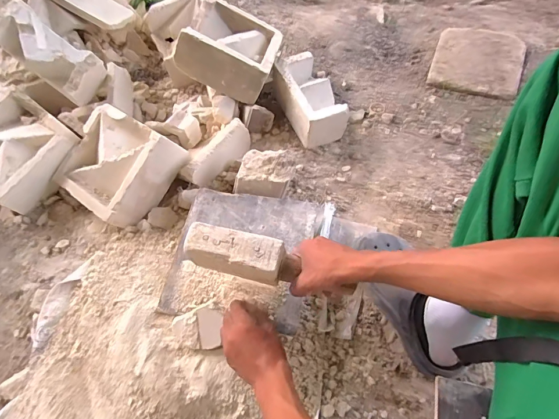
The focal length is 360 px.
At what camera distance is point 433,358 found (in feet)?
1.88

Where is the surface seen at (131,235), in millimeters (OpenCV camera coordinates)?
(-292, 52, 709)

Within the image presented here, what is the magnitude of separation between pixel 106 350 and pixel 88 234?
10.36 inches

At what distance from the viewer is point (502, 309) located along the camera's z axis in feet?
1.19

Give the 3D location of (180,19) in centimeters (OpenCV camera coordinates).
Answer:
(-25.7, -49.3, 93.3)

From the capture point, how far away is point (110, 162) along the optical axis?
716 millimetres

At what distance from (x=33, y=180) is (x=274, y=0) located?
2.802 ft

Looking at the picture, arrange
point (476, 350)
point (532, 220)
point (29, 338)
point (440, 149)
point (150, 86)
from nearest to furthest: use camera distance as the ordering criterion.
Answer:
1. point (532, 220)
2. point (476, 350)
3. point (29, 338)
4. point (440, 149)
5. point (150, 86)

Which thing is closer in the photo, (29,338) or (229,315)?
(229,315)

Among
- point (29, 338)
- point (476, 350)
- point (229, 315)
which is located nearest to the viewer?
point (476, 350)

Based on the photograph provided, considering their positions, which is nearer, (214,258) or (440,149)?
(214,258)

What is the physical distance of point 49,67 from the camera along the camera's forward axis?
759 mm

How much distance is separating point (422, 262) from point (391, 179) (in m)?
0.42

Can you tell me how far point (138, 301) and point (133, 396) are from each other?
0.14 meters

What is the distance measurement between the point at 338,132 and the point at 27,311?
0.72 metres

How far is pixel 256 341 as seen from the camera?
0.48 m

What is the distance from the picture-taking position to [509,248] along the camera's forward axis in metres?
0.36

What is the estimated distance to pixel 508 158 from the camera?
40.3 cm

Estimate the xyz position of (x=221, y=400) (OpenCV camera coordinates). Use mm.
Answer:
(-90, 293, 553)

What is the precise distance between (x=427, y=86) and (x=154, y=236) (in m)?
0.73

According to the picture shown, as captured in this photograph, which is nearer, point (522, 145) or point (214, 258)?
point (522, 145)

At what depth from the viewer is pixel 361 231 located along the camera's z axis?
2.415ft

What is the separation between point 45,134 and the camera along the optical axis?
74.1 cm
